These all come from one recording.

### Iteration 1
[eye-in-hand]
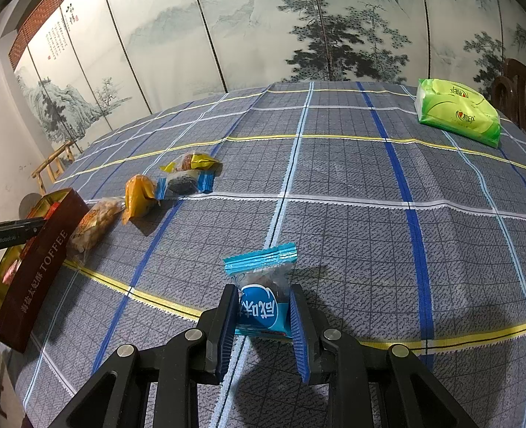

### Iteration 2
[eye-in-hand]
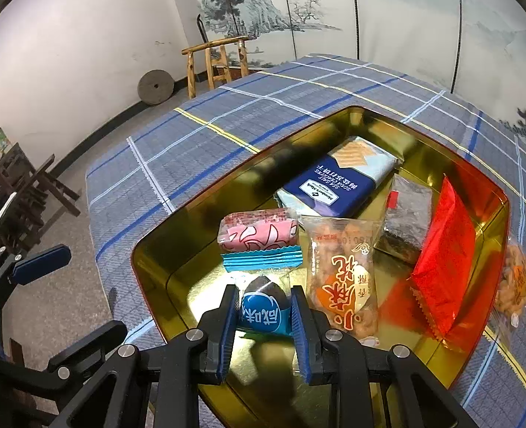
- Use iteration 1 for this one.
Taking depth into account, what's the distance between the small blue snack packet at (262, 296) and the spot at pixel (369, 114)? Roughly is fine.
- 30 centimeters
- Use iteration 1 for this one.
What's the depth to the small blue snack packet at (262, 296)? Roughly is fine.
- 10 centimeters
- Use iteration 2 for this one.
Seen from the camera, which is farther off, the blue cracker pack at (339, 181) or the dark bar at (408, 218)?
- the blue cracker pack
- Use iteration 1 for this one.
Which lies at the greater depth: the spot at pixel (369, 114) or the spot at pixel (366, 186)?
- the spot at pixel (369, 114)
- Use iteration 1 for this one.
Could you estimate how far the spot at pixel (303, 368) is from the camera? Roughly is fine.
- 7 centimeters
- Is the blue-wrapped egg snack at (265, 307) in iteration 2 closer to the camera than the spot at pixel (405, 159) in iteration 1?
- yes
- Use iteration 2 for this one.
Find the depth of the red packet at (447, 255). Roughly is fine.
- 10 centimeters
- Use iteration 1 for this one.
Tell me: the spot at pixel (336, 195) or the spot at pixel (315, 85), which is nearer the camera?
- the spot at pixel (336, 195)
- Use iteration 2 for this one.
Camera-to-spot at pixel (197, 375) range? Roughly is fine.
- 6 centimeters
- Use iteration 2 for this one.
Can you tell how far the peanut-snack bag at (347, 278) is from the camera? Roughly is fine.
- 12 centimeters
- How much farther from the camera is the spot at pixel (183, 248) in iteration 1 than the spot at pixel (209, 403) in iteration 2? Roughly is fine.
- 10 centimeters
